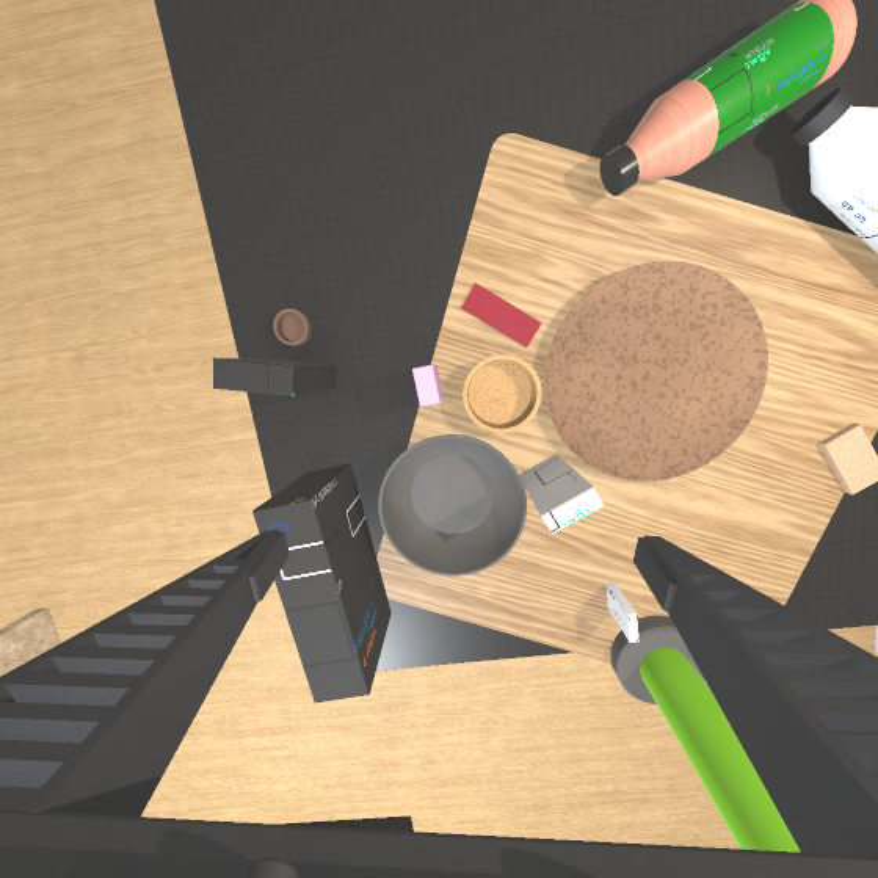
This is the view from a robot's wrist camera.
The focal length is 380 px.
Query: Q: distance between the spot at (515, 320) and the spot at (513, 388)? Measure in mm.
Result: 60
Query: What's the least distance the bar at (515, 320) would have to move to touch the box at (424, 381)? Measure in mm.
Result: 54
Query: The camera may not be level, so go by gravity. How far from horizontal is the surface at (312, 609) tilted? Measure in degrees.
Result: 0
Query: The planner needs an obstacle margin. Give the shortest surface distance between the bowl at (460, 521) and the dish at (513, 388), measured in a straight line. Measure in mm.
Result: 10
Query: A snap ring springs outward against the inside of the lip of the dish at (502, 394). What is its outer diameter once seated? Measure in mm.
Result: 60
